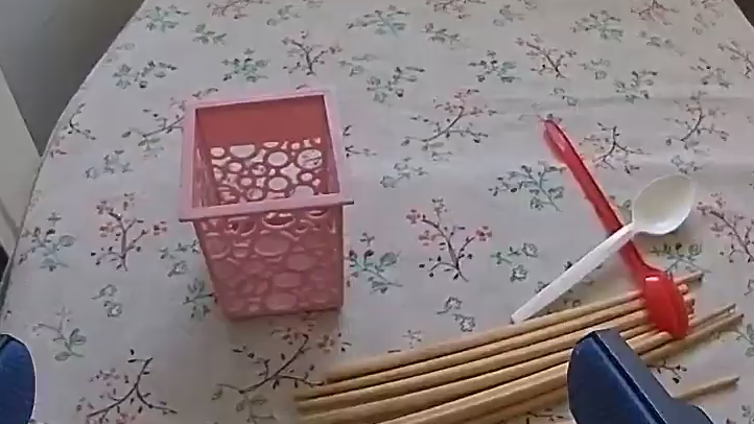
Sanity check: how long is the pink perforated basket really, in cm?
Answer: 11.8 centimetres
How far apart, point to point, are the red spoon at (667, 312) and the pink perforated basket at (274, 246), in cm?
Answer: 22.7 centimetres
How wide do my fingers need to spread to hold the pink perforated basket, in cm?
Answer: 7.5 centimetres
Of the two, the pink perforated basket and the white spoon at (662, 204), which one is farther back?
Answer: the white spoon
